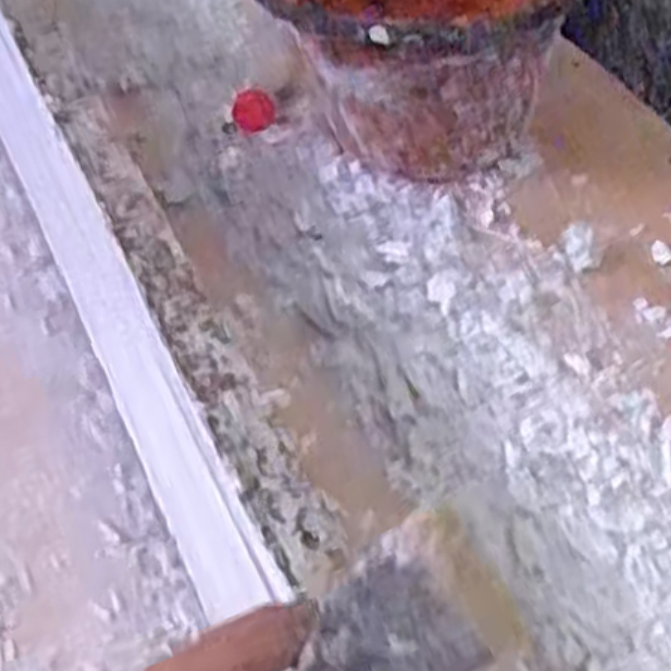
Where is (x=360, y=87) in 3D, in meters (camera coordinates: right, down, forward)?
(0.018, -0.166, 0.728)

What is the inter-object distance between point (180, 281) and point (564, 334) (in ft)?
0.799

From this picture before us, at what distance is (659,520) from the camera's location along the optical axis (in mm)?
588

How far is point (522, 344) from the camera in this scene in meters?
0.691

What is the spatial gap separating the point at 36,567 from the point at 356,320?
0.789 feet

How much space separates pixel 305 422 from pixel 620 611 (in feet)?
0.842

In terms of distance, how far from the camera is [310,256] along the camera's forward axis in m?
0.751

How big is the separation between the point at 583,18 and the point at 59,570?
1357 millimetres

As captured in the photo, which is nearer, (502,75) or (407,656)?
(407,656)

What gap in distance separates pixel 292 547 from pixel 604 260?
333 millimetres

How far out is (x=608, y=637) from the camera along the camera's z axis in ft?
1.759

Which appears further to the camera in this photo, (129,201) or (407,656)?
(129,201)

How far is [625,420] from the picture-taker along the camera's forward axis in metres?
0.640

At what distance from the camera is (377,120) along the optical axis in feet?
2.473

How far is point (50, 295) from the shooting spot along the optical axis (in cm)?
78.5

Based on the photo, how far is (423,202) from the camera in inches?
31.16

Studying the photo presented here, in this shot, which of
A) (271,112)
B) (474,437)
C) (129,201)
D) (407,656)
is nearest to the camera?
(407,656)

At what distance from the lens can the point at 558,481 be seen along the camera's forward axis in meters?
0.618

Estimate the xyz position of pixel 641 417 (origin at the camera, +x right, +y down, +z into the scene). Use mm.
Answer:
(184, 50, 639)

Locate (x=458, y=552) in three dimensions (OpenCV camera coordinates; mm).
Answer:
(43, 76, 379)

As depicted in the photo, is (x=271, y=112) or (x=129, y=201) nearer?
(x=129, y=201)

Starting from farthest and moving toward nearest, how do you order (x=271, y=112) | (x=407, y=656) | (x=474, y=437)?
(x=271, y=112)
(x=474, y=437)
(x=407, y=656)

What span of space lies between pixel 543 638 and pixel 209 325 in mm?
255
